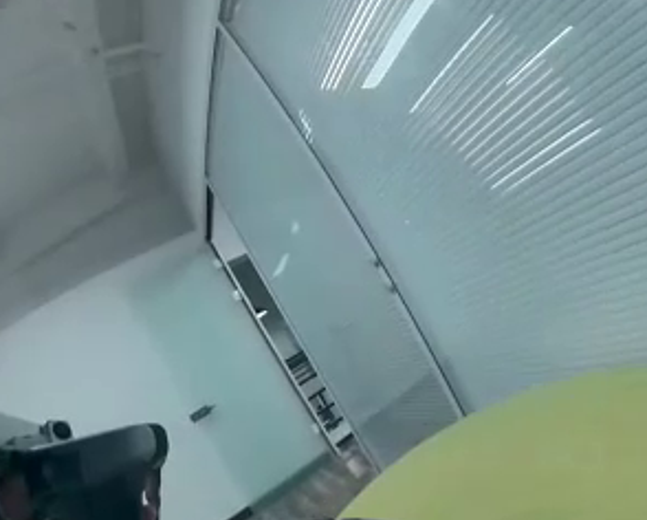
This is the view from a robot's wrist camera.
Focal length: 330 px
**Question:** whats closer to the camera pixel <225, 391> or pixel <280, 254>
**Answer:** pixel <280, 254>

**Question:** Say the depth of pixel <115, 265>. In meters, please.
**Answer:** approx. 2.63 m

**Question:** Distance to pixel <192, 234> exceeds distance to pixel <306, 455> by how much (meters)?
**Answer:** approx. 0.53 m

